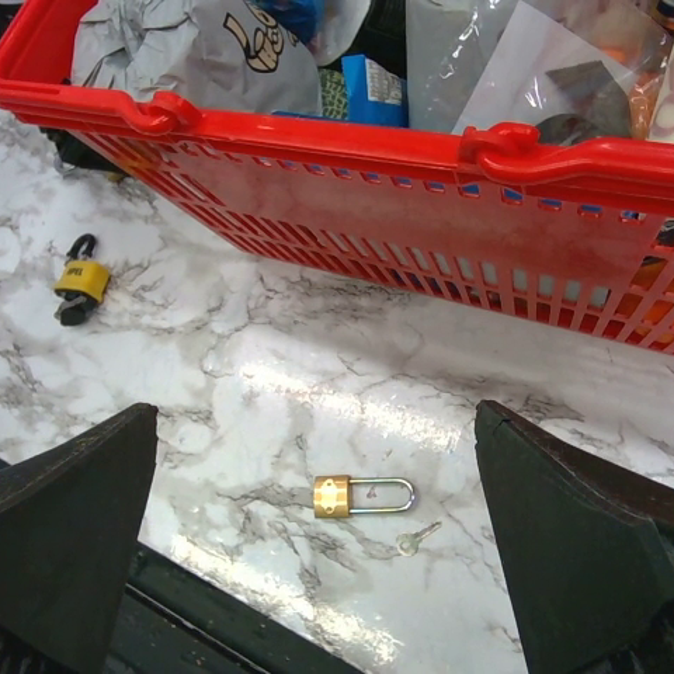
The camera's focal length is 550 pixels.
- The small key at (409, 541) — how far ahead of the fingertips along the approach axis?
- 57 mm.
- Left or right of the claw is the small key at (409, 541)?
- Right.
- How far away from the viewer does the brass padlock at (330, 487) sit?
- 397 mm.
